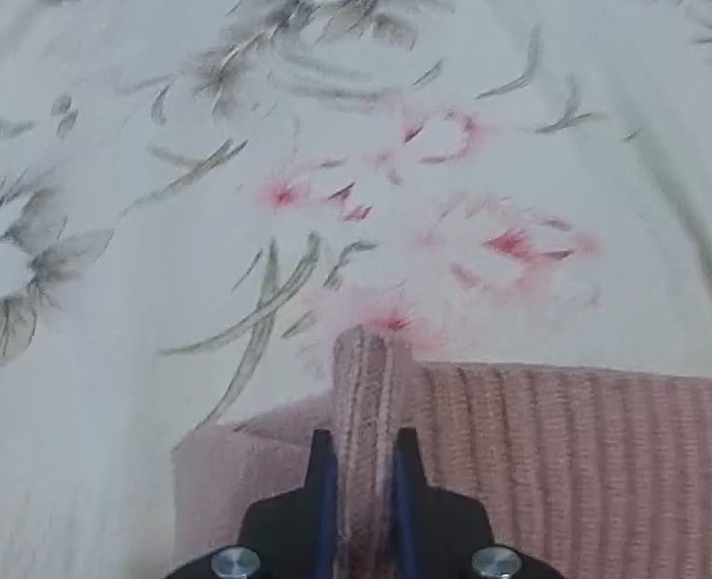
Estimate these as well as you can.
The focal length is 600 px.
Q: the camera and the white floral bedspread at <259, 75> more than 100 millimetres apart?
A: Yes.
Q: Check which of the surface at <549, 453> and the surface at <222, 156> is farther from the camera.
A: The surface at <222, 156>.
Q: how far between the white floral bedspread at <259, 75> and the surface at <549, 453>
A: About 249 millimetres.
Q: Range to the surface at <450, 159>?
A: About 258 millimetres.
